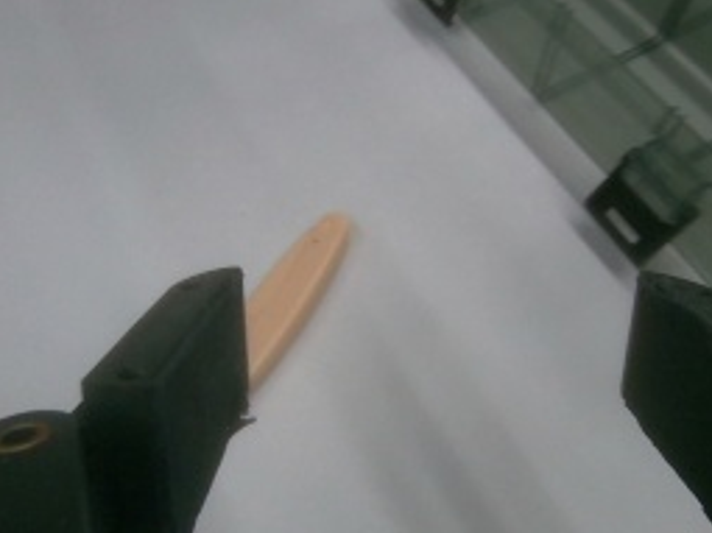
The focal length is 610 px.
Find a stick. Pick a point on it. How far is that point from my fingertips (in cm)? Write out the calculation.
Where the fingertips would meet: pixel (429, 300), depth ≈ 11.2 cm
Stick: pixel (297, 288), depth ≈ 17.7 cm
Forward = object depth - fingertip depth = 17.7 - 11.2 = 6.5 cm
Right of the fingertips ≈ -3.3 cm
Down from the fingertips ≈ 0.0 cm
Total distance = √(forward² + right² + down²) = √(6.5² + (-3.3)² + 0.0²) = 7.3 cm
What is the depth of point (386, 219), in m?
0.198
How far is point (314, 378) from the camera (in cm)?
17.3
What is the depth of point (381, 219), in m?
0.198
